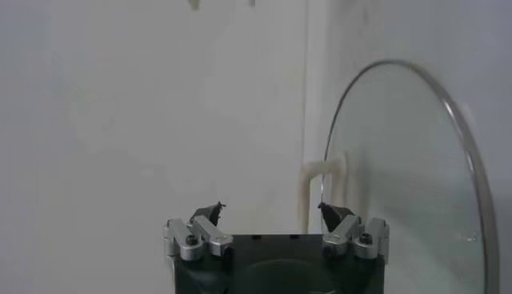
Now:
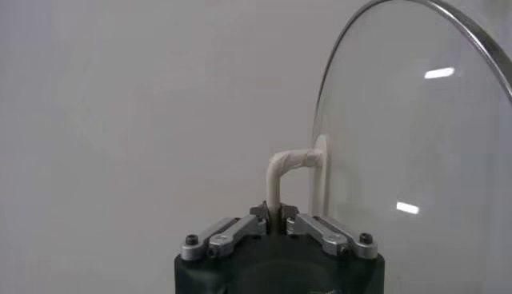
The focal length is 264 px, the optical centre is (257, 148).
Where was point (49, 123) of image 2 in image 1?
out of view
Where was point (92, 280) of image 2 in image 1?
out of view
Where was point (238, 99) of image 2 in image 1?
[68, 69]
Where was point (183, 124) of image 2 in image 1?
[6, 93]
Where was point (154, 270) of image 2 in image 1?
out of view
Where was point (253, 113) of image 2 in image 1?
[85, 82]
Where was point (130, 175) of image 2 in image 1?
out of view
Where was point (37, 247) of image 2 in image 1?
out of view
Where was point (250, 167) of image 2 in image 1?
[85, 135]
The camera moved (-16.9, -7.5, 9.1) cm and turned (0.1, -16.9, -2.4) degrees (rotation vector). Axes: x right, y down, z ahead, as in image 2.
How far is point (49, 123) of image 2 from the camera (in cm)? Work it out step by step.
Same point in image 1: out of view, so can't triangulate
Depth by eye ~ 59.1 cm
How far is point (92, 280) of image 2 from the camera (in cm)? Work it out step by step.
Same point in image 1: out of view, so can't triangulate
Depth by eye ~ 60.3 cm
